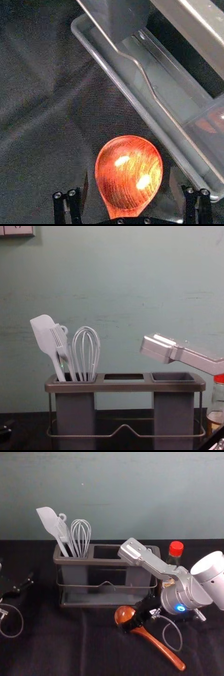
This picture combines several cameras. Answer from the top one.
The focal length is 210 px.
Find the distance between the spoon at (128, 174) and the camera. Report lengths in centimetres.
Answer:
18.8 centimetres.
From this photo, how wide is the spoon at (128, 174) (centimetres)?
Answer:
6.2 centimetres.
